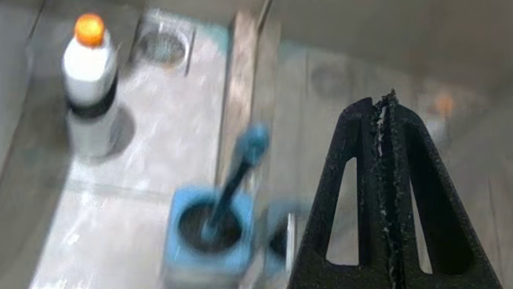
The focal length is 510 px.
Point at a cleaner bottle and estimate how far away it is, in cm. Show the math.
Position in the image: (91, 55)
Endpoints: (63, 85), (116, 85)
Apparent span = 116 - 63 = 53 px
Physical span ≈ 6.3 cm
Distance = focal length * physical span / apparent span = 510 * 6.3 / 53 = 60.6 cm
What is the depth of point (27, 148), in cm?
74.6
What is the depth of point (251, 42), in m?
0.934
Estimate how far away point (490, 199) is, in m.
0.980
